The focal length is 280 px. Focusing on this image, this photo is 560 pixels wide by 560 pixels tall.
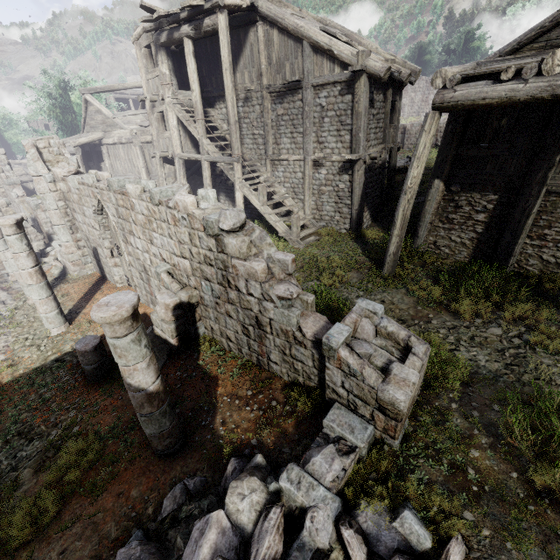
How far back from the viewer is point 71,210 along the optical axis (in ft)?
38.7

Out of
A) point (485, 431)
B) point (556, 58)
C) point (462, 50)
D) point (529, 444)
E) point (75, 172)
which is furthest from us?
point (462, 50)

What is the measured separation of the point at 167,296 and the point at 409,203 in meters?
7.53

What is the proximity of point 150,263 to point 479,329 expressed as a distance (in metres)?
9.11

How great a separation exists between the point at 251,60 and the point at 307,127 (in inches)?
170

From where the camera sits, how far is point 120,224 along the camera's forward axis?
8.96 meters

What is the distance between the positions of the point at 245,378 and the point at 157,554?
3412 mm

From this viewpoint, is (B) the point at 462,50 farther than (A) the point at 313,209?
Yes

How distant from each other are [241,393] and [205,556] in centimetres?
318

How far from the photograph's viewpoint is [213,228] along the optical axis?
561cm

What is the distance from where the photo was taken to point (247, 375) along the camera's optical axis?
6688 millimetres

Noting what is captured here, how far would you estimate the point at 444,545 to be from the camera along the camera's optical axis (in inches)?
128

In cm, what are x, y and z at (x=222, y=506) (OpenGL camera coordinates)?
(-83, -329, -407)

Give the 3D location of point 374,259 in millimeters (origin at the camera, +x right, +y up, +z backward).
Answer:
(3632, 794, -10812)

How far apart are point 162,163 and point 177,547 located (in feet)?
59.8

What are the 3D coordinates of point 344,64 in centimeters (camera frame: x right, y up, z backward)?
(247, 827, -1074)

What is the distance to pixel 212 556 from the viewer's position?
10.3 feet

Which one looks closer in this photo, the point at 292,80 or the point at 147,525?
the point at 147,525

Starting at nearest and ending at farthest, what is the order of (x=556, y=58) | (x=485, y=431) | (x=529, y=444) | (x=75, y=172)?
1. (x=529, y=444)
2. (x=485, y=431)
3. (x=556, y=58)
4. (x=75, y=172)

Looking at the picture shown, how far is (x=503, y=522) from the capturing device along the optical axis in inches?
135

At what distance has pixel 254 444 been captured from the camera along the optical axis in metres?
4.96

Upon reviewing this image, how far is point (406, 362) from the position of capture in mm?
4512
